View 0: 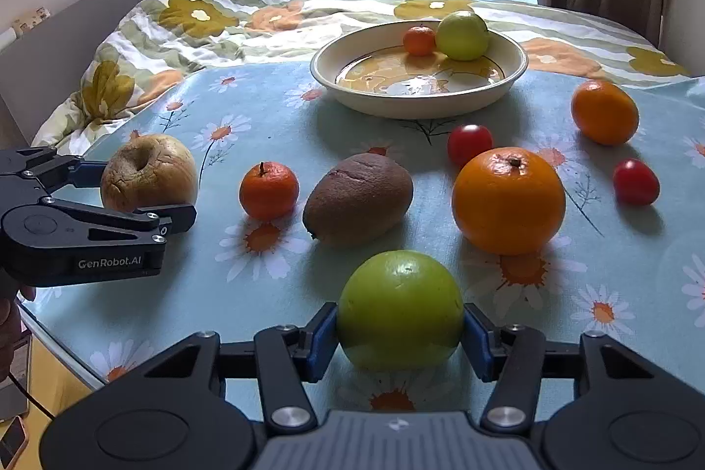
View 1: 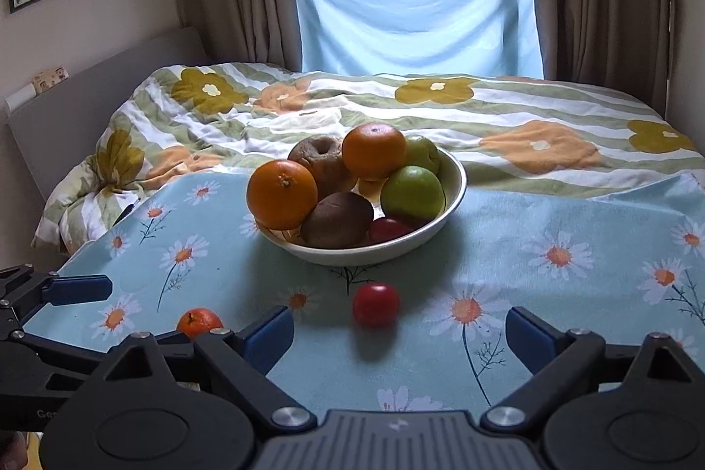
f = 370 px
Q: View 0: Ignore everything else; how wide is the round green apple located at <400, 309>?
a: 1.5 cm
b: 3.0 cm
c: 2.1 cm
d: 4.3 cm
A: d
